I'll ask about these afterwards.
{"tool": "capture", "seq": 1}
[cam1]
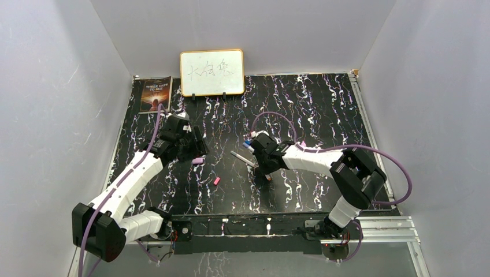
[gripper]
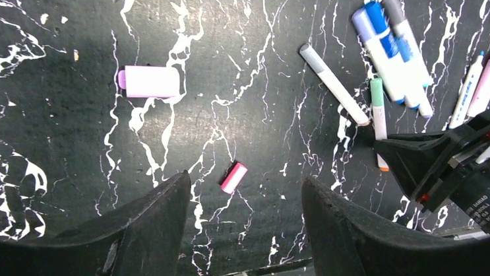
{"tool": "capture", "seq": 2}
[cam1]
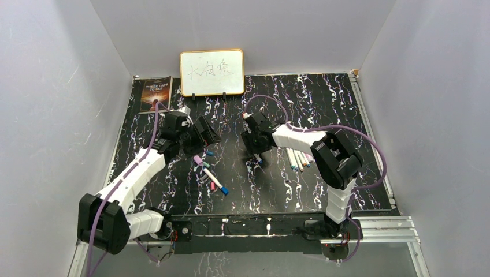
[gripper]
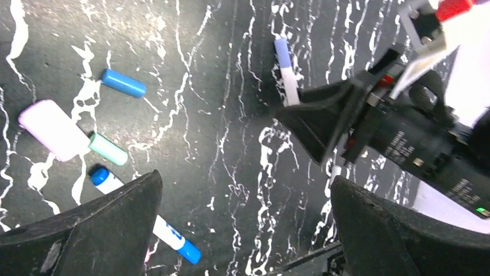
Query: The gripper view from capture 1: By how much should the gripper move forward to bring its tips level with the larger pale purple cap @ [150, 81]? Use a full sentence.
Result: For the fingertips to be even with the larger pale purple cap @ [150, 81], the arm must advance 9.2 cm.
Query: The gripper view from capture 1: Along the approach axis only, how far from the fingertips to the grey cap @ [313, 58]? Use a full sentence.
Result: The along-axis distance from the fingertips to the grey cap @ [313, 58] works out to 15.5 cm.
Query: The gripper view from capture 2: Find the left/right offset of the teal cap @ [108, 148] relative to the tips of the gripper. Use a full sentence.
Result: Taken left-right from the claw, the teal cap @ [108, 148] is located 10.7 cm to the left.
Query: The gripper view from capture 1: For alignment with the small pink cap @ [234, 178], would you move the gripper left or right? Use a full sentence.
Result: Relative to the gripper, the small pink cap @ [234, 178] is on the left.
